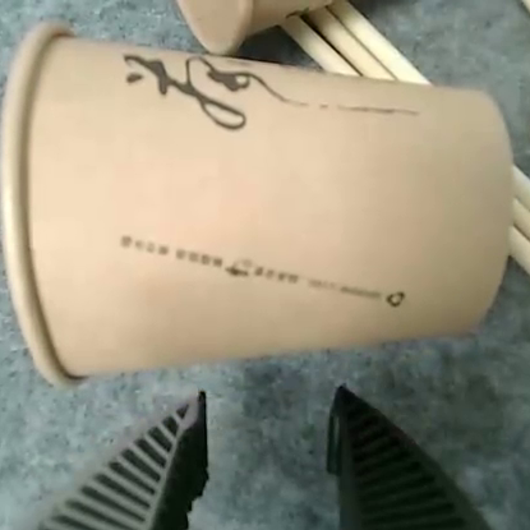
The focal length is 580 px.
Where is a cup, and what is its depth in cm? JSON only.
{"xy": [259, 206], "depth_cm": 9.2}
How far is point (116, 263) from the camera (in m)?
0.091
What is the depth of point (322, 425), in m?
0.143
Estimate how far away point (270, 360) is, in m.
0.148
